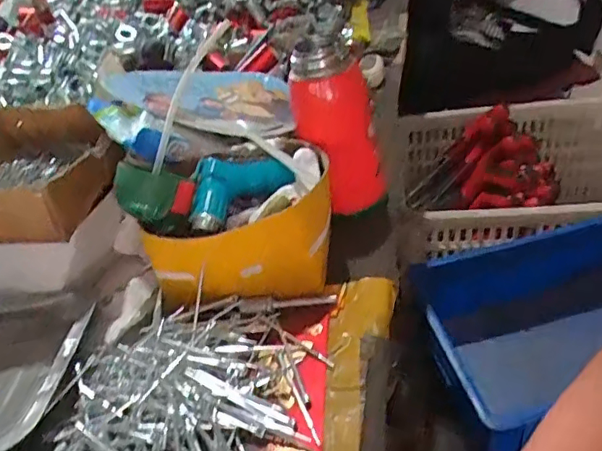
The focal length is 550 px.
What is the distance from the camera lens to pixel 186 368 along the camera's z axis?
0.427 m

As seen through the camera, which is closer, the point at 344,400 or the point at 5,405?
the point at 344,400

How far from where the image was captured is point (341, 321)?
473 mm

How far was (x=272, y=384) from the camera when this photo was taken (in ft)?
1.413

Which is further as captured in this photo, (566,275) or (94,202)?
(566,275)

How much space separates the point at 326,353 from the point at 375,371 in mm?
43

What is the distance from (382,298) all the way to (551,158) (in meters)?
1.327

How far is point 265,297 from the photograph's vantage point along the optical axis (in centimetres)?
49.6

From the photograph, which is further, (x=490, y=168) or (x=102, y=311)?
(x=490, y=168)

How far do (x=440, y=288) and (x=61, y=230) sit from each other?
0.710 m

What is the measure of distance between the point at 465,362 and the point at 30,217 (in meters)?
0.703

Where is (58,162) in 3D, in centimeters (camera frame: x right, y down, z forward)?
(-27.8, -7.2, 62.4)

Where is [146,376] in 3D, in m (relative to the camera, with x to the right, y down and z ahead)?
(-0.120, 0.118, 0.424)

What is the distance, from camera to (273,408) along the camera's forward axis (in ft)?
1.323

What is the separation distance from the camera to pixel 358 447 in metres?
0.376

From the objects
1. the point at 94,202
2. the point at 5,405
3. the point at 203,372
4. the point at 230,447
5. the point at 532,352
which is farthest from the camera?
the point at 532,352

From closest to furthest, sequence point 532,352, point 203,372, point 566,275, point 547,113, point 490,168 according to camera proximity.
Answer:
1. point 203,372
2. point 532,352
3. point 566,275
4. point 490,168
5. point 547,113

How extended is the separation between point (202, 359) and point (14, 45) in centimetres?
88.2

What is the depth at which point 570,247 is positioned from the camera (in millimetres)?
1012

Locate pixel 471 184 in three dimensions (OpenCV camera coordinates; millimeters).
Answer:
(407, -98, 1304)

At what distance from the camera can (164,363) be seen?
0.432m

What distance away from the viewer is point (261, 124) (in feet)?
2.063

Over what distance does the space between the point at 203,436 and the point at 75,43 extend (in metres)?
0.850
